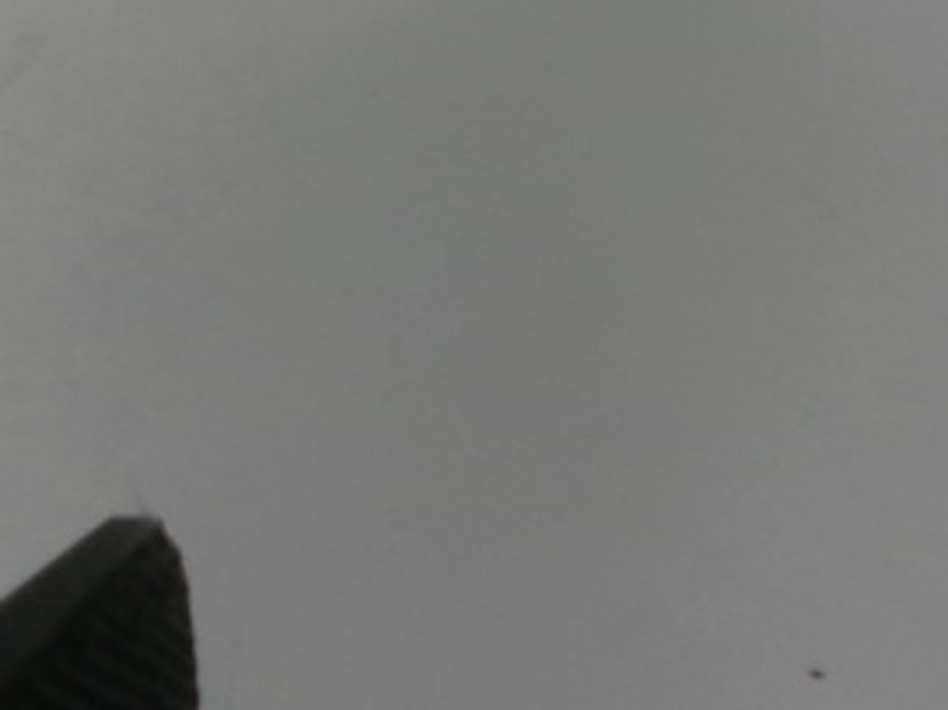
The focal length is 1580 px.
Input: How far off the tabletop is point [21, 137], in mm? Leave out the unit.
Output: 0
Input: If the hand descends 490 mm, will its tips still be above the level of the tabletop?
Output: no
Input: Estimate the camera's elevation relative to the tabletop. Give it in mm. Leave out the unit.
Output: 340
